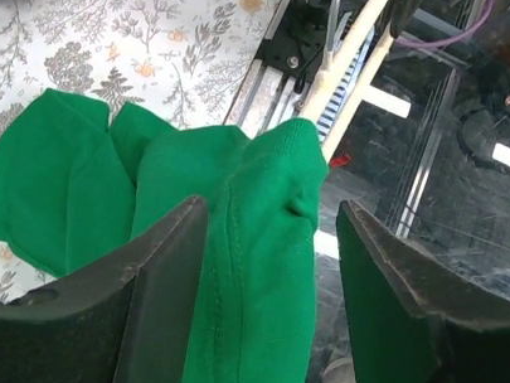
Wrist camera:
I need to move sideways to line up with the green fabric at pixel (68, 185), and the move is 213 millimeters left.
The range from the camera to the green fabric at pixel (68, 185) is 507 millimeters.
